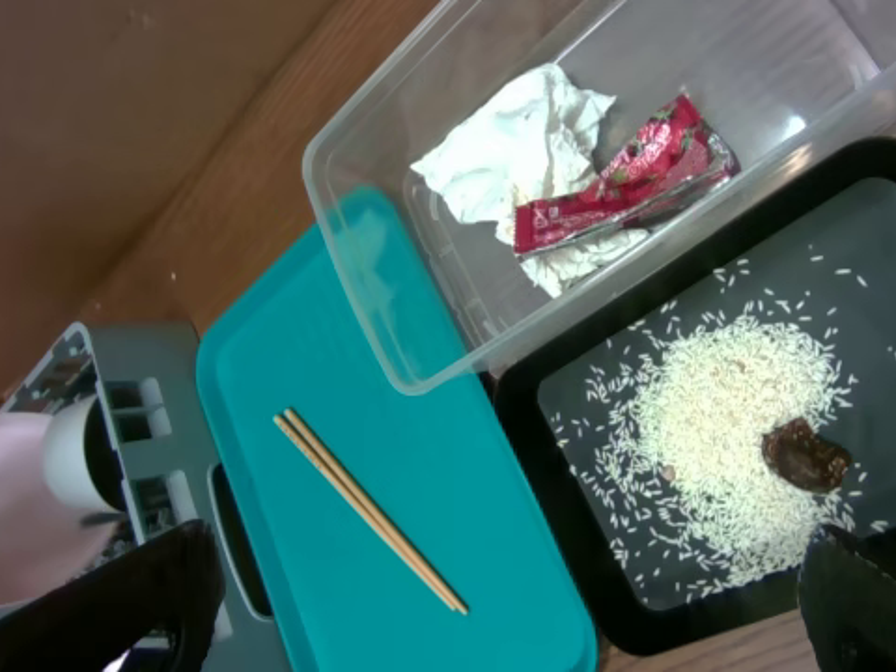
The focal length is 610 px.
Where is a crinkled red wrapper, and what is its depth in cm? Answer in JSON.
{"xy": [676, 155], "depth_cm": 35.1}
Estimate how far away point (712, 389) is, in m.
0.356
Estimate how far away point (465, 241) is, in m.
0.451
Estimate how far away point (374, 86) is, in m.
0.364
